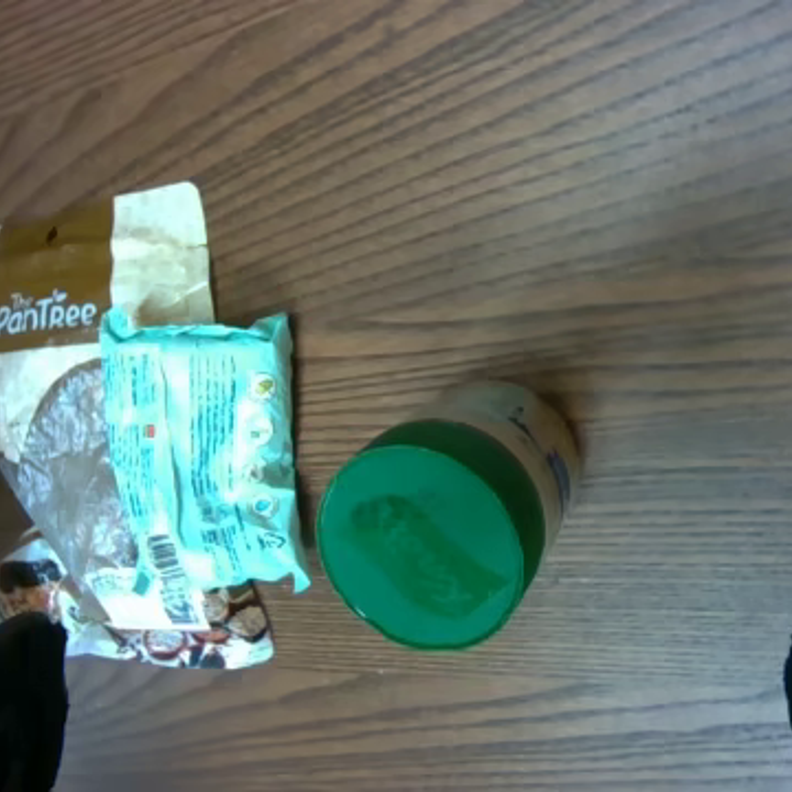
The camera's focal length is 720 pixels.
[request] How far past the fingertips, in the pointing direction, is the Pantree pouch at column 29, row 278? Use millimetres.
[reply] About 239 mm, forward only.
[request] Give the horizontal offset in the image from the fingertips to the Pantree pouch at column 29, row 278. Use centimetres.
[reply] My estimate is 19.0 cm to the left.
